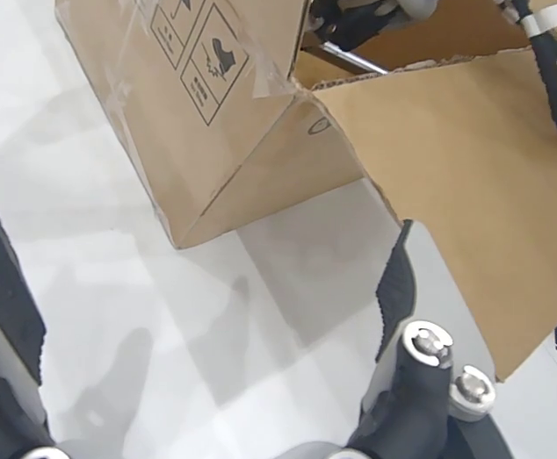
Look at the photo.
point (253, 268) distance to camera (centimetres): 30.7
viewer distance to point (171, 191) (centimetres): 26.0
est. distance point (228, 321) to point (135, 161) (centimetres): 13.1
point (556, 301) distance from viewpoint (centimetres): 18.3
